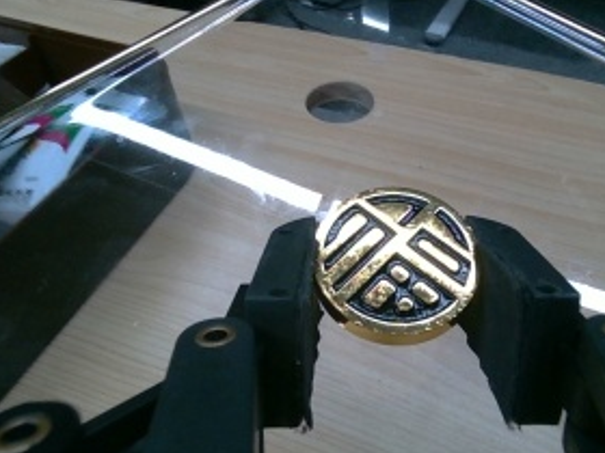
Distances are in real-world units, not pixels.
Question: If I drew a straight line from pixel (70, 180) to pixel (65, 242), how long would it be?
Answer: Roughly 0.030 m.

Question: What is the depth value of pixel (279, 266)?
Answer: Roughly 0.082 m.

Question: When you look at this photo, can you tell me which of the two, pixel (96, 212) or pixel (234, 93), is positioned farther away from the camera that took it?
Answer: Pixel (234, 93).

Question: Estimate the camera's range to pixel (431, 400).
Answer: Roughly 0.204 m.

